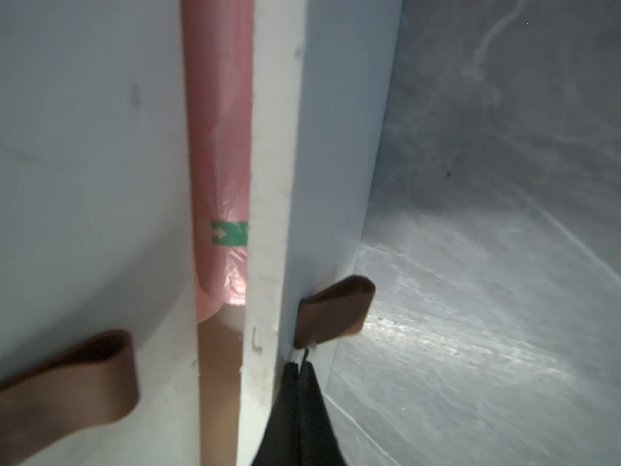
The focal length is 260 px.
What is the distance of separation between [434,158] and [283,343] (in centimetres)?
9.4

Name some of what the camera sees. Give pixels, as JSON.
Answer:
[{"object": "pink roll", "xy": [219, 141]}, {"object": "green label", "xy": [229, 233]}]

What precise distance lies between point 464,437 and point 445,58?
171mm

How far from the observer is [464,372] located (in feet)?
0.441

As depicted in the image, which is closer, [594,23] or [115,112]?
[115,112]

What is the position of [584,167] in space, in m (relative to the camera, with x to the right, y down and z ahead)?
(0.095, -0.021, 0.095)

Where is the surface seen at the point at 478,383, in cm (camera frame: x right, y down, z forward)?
(8.1, 6.8, 13.2)

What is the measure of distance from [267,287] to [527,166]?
10.5cm

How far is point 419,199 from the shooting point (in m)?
0.122

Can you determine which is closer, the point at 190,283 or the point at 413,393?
the point at 190,283

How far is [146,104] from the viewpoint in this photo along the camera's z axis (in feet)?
0.211

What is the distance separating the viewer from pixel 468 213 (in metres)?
0.115

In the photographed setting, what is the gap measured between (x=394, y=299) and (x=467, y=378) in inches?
1.90

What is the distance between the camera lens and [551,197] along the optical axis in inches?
3.99

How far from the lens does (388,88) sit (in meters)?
0.115

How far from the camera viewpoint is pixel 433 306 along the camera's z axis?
133mm

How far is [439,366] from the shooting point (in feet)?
0.457

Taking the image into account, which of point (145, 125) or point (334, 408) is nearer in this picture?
point (145, 125)
